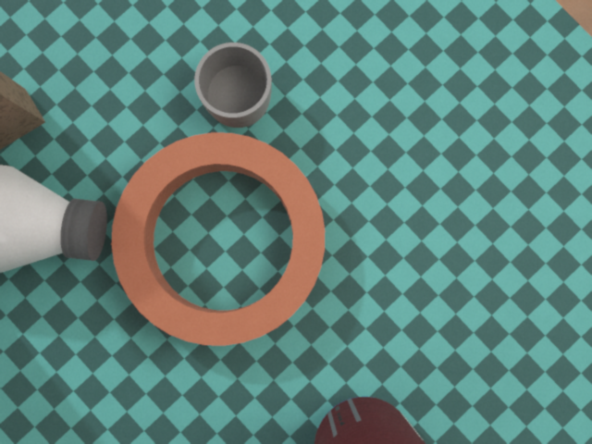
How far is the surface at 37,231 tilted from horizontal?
29°
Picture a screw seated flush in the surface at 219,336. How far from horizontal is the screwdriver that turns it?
90°
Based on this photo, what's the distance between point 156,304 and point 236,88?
124 mm
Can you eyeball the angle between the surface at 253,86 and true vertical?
90°
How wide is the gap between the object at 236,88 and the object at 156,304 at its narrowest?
7 mm
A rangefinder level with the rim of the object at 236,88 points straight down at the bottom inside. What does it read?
27 mm
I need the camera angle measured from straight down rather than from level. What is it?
5°
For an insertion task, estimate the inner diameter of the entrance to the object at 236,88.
35 mm
